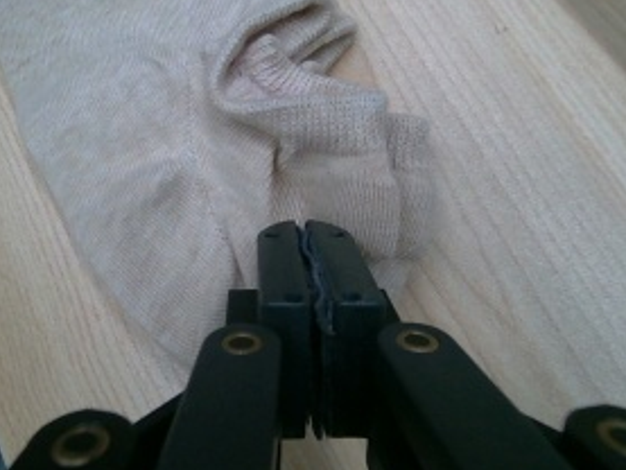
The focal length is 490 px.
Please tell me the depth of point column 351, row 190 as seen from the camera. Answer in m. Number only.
0.100
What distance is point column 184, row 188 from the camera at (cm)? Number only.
12.3
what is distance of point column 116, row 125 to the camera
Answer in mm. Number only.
127
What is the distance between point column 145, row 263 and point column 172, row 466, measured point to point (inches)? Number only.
3.2
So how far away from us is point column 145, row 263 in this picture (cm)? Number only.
12.0
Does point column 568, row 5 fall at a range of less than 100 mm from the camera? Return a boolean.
False
